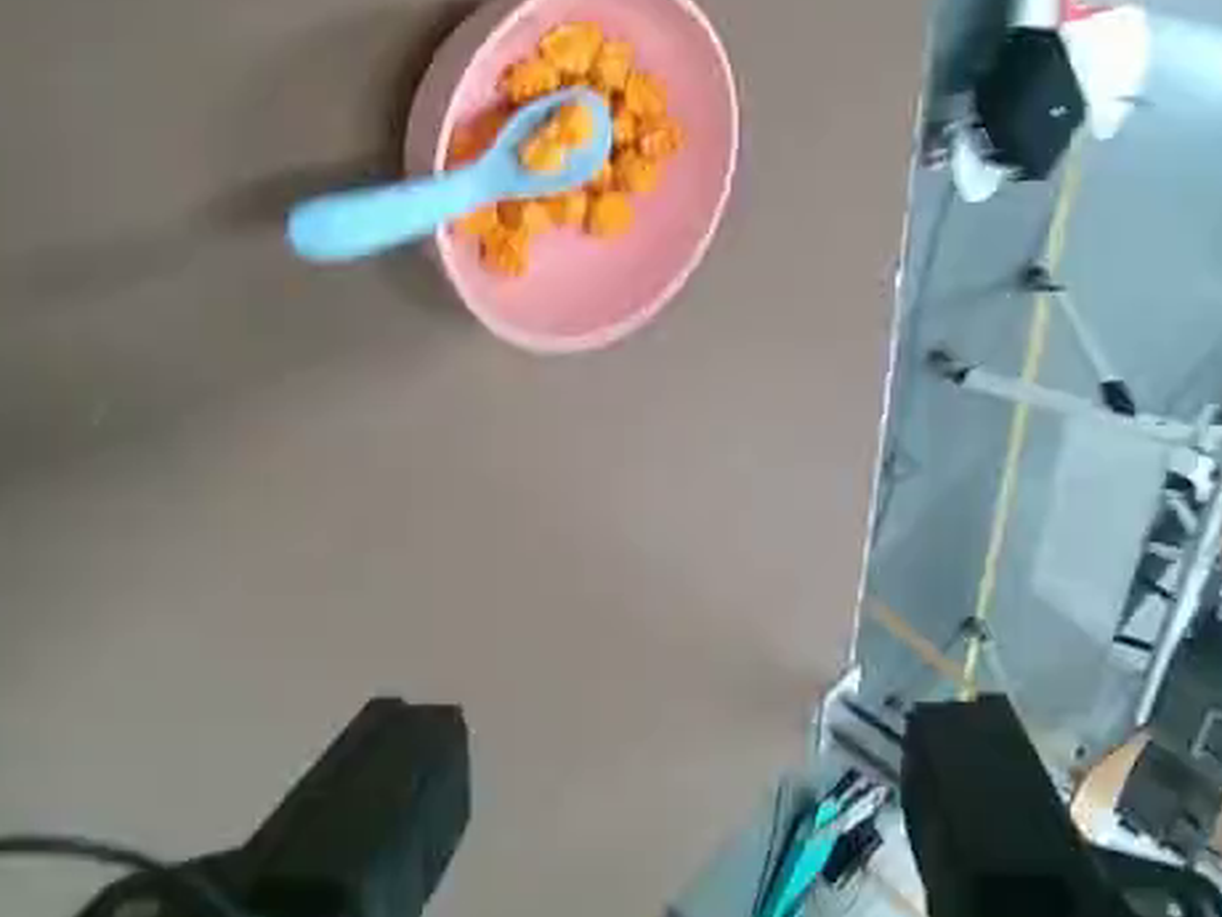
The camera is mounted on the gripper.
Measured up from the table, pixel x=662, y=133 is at four centimetres.
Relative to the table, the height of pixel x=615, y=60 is three centimetres.
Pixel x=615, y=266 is four centimetres above the table.
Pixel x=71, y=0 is zero centimetres above the table.
